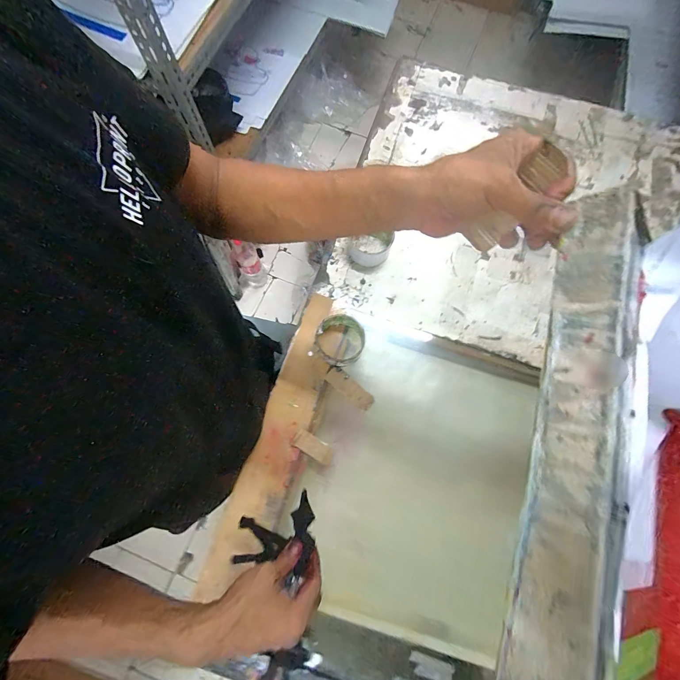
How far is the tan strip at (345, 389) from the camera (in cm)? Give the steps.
Edges: (327, 371), (370, 407)
True size ≈ 9.7 cm
Size in the image = √((370 - 327)² + (407 - 371)²) = 56 px
Focal length ≈ 320 px
Distance from the camera = focal length × true size / size in the image = 320 × 9.7 / 56 = 55.4 cm
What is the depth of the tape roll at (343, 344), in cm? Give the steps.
Edges: (339, 313), (339, 367)
True size ≈ 9.4 cm
Size in the image = 367 - 313 = 54 px
Distance from the camera = focal length × true size / size in the image = 320 × 9.4 / 54 = 55.7 cm
